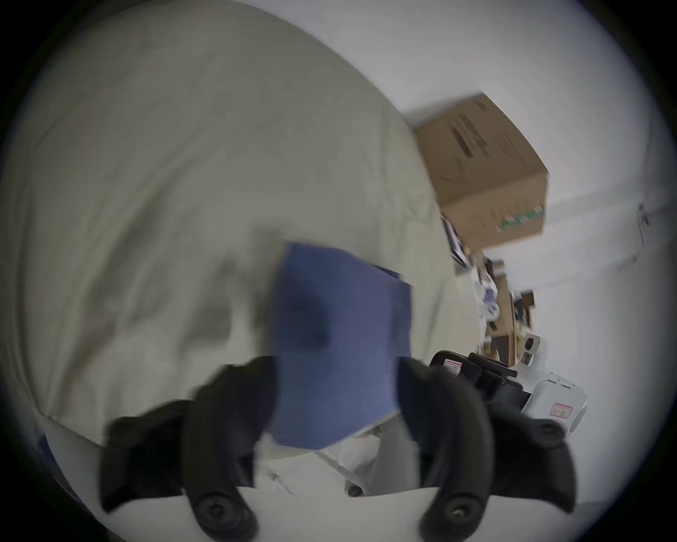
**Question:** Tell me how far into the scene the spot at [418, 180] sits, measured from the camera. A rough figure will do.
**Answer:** Approximately 23 in.

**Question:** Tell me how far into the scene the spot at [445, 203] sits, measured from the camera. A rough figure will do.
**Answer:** Approximately 28 in.

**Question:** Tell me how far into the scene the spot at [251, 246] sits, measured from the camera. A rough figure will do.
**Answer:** Approximately 6 in.

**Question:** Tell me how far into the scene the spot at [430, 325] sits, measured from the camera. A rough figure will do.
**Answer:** Approximately 15 in.

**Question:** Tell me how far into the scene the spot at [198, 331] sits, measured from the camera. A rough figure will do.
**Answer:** Approximately 5 in.

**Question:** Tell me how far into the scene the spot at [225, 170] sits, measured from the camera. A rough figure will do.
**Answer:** Approximately 6 in.

